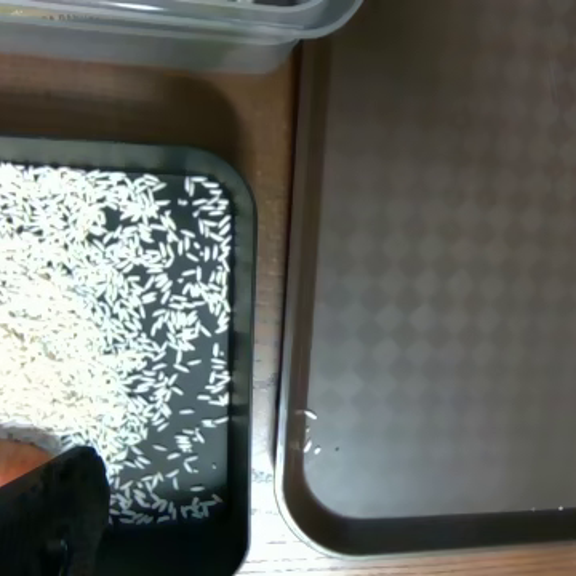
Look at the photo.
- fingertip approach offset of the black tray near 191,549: 10 centimetres
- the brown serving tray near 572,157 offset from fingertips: right 12 centimetres, up 2 centimetres, forward 20 centimetres
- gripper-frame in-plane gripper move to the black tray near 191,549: left 7 centimetres, down 15 centimetres
